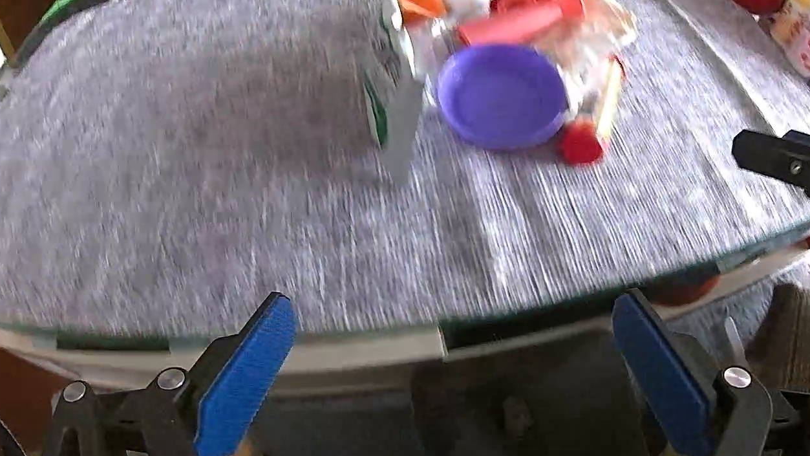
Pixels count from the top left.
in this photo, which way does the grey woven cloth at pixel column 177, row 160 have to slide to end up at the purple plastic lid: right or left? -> right
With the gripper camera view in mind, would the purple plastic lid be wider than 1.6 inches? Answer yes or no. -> Yes
